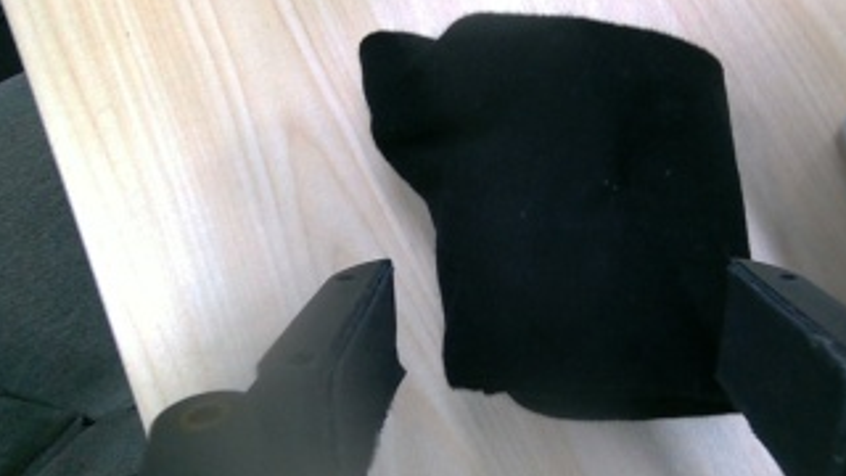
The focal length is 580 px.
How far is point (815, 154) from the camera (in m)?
0.161
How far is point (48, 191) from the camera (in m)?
0.261
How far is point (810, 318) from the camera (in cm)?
7.8
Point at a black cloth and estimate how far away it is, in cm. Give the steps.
Location: (551, 117)
Opposite edges: (534, 17), (594, 417)
Apparent size = √((594 - 534)² + (417 - 17)²) = 404 px
True size ≈ 11.3 cm
Depth = focal length × true size / apparent size = 580 × 11.3 / 404 = 16.2 cm
